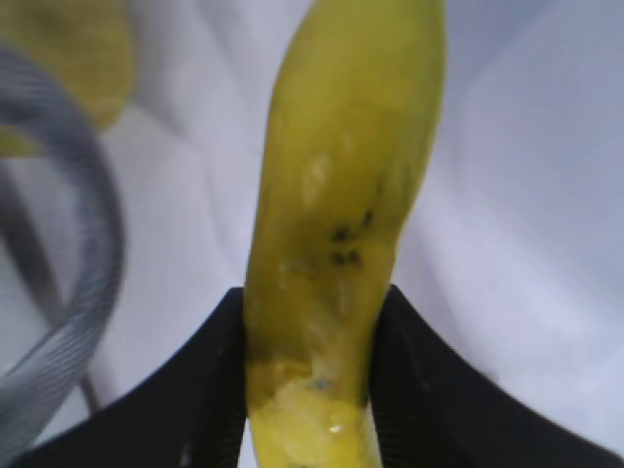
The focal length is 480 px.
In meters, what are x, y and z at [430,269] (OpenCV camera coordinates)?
(0.047, 0.022, 0.193)

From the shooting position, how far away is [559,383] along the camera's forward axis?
20.2 cm

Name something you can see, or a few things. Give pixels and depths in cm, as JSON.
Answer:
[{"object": "banana", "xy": [341, 194], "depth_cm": 8.6}]

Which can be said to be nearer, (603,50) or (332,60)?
(332,60)

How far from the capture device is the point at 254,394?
0.103 metres

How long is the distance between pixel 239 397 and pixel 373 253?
0.039 metres

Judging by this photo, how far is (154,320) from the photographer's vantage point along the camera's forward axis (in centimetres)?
22.2

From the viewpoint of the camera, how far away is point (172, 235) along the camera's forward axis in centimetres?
20.5

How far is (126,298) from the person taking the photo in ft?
0.722

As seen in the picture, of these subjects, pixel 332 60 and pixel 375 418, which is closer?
pixel 332 60

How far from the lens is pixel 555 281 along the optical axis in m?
0.187

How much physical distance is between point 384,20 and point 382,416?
78 millimetres

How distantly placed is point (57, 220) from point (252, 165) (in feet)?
0.280

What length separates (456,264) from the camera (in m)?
0.190

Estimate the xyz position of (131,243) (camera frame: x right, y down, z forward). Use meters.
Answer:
(-0.080, 0.012, 0.209)

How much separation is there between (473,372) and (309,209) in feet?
0.129

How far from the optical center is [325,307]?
0.092 meters

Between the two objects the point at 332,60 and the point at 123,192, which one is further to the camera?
the point at 123,192
